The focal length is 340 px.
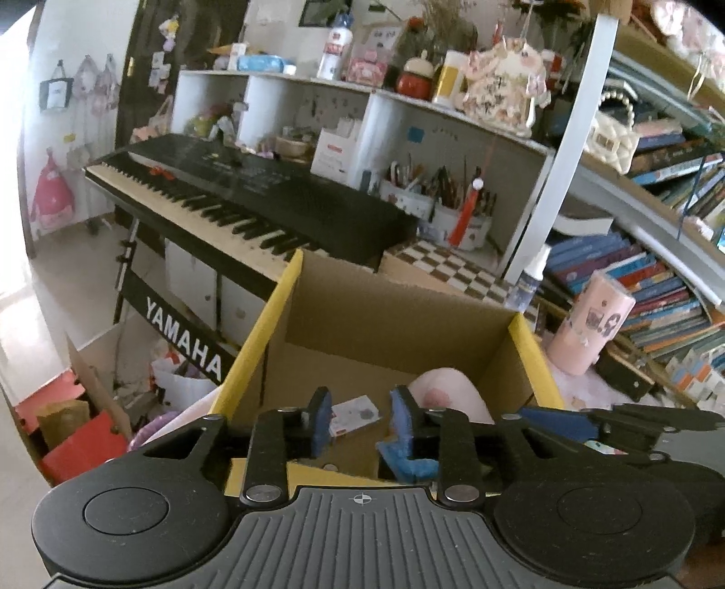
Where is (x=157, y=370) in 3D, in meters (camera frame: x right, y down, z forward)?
(-0.637, 0.179, 0.891)

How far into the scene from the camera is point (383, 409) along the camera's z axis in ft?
1.091

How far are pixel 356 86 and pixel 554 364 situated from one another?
0.687 m

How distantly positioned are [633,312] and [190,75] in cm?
147.0

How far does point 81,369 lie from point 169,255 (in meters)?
0.654

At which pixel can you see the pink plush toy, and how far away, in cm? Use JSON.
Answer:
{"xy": [447, 392], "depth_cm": 26.0}

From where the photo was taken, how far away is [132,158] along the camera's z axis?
2.397 feet

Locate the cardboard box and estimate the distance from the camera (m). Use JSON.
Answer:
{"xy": [399, 326], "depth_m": 0.346}

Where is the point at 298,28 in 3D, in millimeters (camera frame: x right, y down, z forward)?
(-220, -945, 816)

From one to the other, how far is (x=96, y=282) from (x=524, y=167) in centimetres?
193.5

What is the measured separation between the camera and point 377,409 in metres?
0.331

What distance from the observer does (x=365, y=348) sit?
1.207 ft

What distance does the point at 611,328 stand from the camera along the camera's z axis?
42.3 cm

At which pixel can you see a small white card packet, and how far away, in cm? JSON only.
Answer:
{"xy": [356, 415], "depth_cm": 29.8}

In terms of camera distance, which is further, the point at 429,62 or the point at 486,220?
the point at 486,220

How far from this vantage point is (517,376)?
298mm

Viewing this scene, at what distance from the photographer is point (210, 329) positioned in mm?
1196

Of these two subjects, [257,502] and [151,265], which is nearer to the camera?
[257,502]

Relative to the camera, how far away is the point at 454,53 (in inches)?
19.49

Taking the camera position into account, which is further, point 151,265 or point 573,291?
point 151,265
